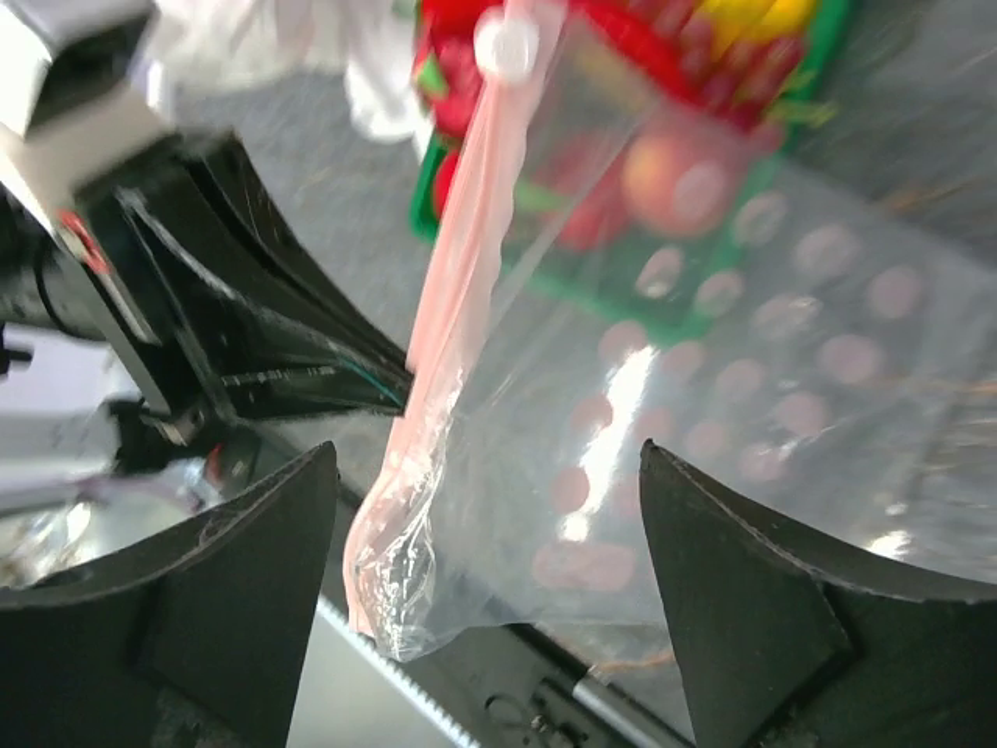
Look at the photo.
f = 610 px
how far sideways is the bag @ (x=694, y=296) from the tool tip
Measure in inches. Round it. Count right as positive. 5
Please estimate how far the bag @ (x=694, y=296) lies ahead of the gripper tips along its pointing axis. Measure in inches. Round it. 9
